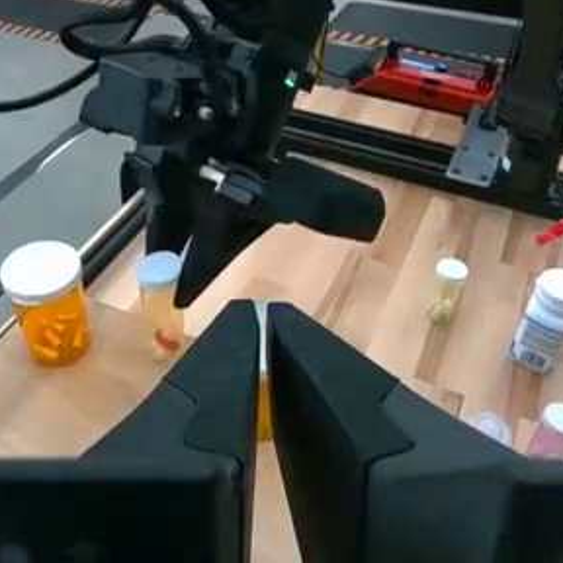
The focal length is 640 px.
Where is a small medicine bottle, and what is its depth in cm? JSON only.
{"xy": [40, 270], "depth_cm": 35.4}
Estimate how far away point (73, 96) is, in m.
2.709
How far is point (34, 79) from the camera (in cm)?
283.8
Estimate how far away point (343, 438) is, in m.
0.064
